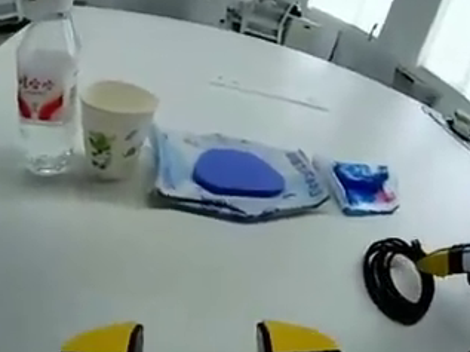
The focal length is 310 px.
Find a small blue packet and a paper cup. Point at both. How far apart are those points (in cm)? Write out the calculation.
Small blue packet: pixel (361, 186), depth ≈ 39.8 cm
Paper cup: pixel (107, 152), depth ≈ 27.6 cm
Gap across the image ≈ 31.1 cm
Depth gap = 39.8 − 27.6 = 12.2 cm
Distance = √(gap across the image² + depth gap²) = √(31.1² + 12.2²) = 33.4 cm
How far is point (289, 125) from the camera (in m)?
0.526
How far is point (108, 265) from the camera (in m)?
0.232
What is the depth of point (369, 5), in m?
2.981
